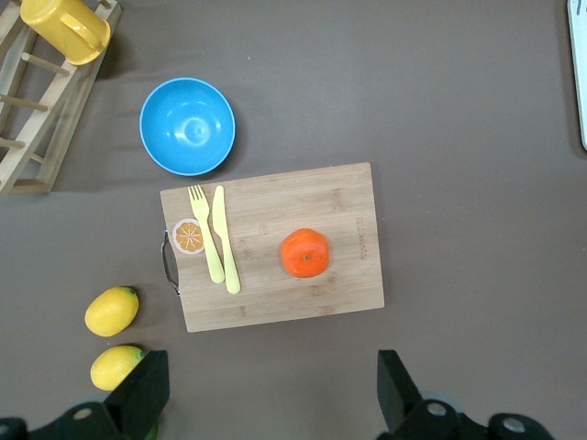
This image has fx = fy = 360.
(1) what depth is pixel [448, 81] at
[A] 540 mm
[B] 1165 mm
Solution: [A]
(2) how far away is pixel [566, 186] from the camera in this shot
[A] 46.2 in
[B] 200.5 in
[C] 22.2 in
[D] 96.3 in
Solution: [C]
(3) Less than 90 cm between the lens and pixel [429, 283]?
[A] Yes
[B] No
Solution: [A]
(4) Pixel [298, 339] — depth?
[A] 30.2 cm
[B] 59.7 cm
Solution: [B]
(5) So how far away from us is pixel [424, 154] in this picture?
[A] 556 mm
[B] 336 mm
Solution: [A]
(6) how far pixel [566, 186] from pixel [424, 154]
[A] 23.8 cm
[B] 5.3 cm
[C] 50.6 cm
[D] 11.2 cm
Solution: [A]
